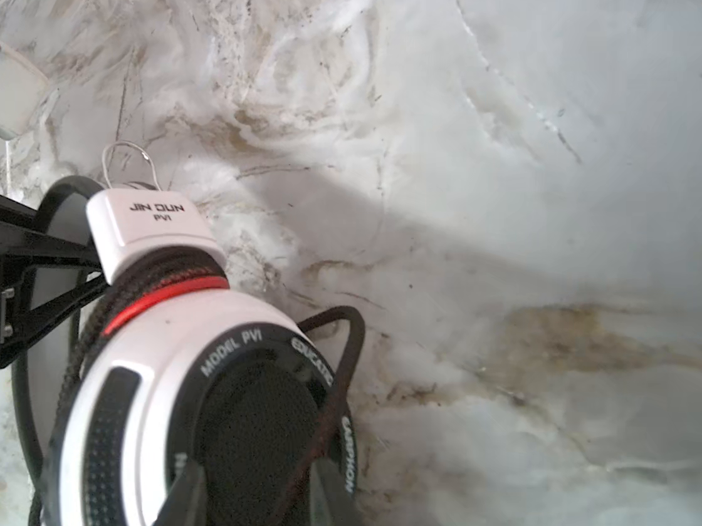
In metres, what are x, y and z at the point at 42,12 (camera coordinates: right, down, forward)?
(-0.261, -0.201, 0.302)

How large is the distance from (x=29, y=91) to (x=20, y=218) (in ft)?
0.244

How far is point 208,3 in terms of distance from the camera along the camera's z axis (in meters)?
0.230

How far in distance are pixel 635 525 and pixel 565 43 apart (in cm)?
14.3

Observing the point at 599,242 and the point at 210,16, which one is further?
the point at 210,16

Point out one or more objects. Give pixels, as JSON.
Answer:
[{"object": "black cord", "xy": [348, 364]}]

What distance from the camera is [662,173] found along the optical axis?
15.2 centimetres

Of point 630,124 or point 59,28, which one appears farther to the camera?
point 59,28

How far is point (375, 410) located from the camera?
0.172m

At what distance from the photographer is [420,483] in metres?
0.164

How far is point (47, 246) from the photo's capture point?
168mm

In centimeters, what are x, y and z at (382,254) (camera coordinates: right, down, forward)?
(1.1, -0.4, 17.8)

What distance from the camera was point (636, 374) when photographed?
149 mm

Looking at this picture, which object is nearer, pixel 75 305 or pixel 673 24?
pixel 673 24

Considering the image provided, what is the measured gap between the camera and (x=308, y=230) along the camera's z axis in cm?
19.1

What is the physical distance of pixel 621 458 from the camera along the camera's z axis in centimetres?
14.7
